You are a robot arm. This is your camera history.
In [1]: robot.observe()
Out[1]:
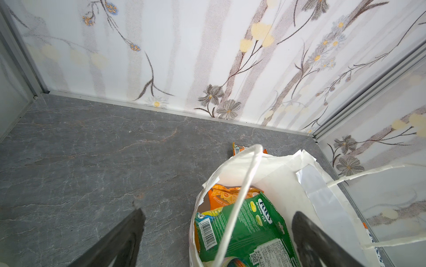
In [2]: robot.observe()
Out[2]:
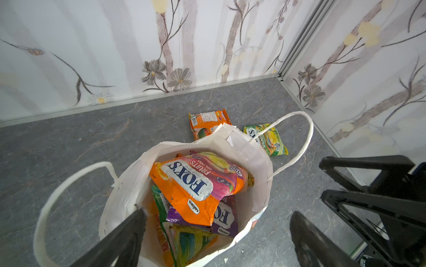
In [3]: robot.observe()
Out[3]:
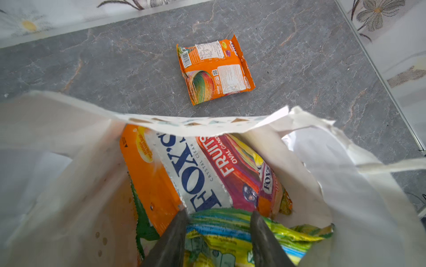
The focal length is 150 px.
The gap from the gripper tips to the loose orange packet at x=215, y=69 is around 0.30 metres.
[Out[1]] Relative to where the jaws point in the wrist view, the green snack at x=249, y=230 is 0.15 metres down.
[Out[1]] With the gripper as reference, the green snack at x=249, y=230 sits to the right.
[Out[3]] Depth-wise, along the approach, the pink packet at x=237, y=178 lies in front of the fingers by 0.03 metres.
